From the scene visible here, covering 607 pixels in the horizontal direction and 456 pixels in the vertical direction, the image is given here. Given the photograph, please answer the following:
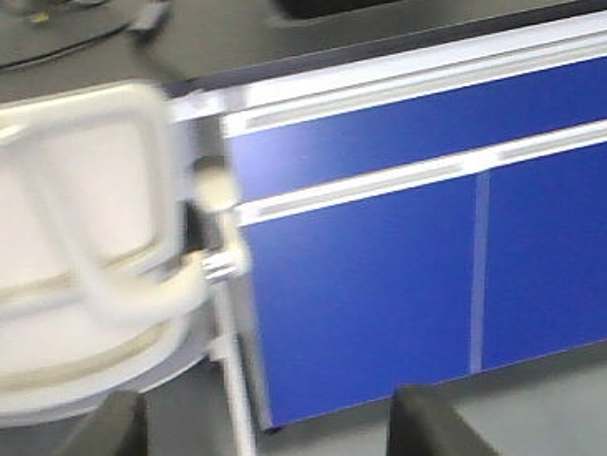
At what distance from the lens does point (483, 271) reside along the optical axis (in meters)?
1.387

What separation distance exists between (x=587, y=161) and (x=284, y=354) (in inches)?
22.80

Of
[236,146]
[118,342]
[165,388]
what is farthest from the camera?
[165,388]

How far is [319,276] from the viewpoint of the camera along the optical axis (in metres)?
1.300

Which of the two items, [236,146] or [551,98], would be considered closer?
[236,146]

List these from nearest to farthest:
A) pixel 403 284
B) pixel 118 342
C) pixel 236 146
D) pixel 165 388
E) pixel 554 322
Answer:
pixel 118 342, pixel 236 146, pixel 403 284, pixel 554 322, pixel 165 388

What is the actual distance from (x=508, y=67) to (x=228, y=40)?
405 mm

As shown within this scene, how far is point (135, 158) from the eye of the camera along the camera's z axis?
2.931 feet

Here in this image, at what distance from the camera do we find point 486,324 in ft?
4.771

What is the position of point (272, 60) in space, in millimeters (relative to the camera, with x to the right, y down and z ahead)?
(-41, -222, 1085)

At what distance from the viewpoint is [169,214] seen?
972mm

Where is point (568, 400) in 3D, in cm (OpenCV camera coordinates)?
(49.1, 32.2, 154.8)

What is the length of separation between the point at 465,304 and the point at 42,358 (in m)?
0.718

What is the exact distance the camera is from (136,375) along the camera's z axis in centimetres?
107.8

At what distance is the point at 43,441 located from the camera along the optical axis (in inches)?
62.52

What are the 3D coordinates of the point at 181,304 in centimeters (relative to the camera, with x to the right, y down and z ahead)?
(-15.2, 9.5, 101.2)

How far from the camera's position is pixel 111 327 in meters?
1.036

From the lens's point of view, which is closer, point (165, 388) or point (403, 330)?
point (403, 330)

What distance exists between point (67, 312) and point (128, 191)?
19.1 cm

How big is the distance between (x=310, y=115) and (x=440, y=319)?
469mm

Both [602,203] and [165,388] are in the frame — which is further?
[165,388]

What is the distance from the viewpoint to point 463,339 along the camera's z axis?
1.457 m

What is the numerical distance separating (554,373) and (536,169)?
0.495 meters
